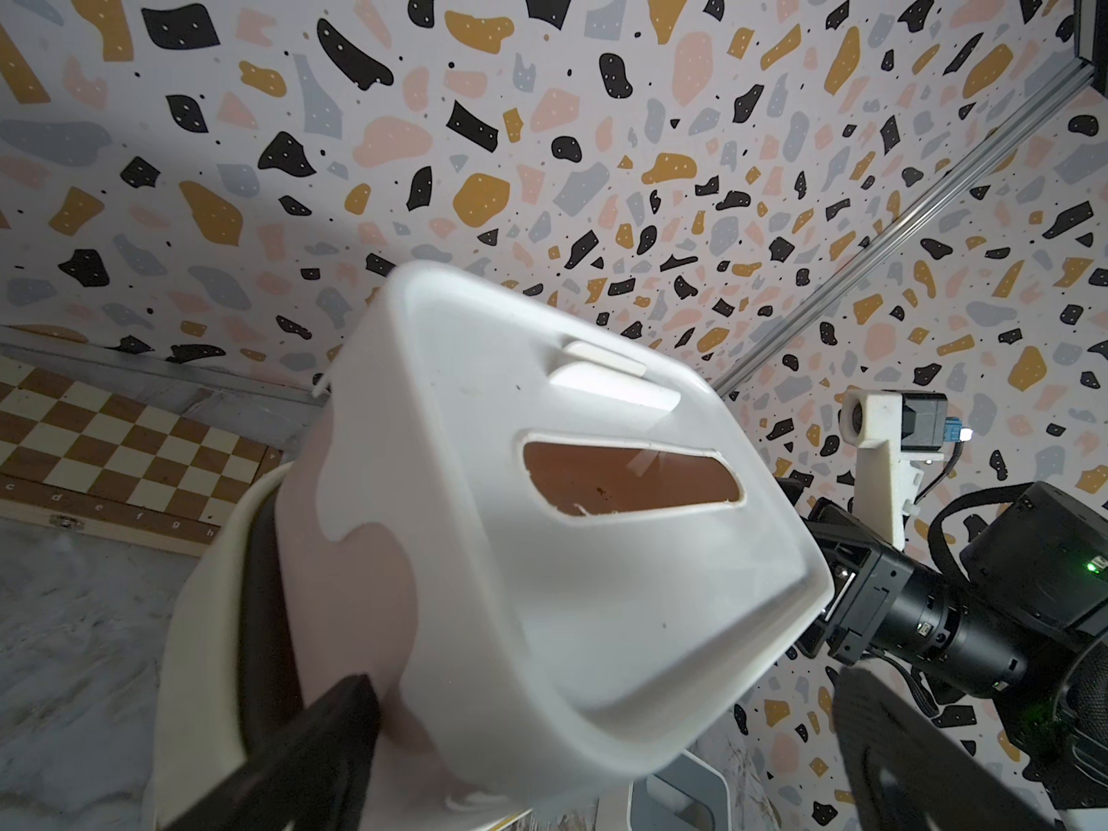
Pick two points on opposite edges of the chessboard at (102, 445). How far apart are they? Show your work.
Actual size ≈ 12.3 cm
Edges: (76, 529), (119, 396)
Size in pixels = √((119 − 76)² + (529 − 396)²) = 140 px
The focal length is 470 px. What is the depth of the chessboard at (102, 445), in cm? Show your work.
Depth = focal length × actual size / size in pixels = 470 × 12.3 / 140 = 41.3 cm
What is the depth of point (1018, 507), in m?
0.264
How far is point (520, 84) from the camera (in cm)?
45.1
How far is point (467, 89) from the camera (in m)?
0.439
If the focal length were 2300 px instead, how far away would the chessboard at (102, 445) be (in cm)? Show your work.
Depth = focal length × actual size / size in pixels = 2300 × 12.3 / 140 = 202.1 cm
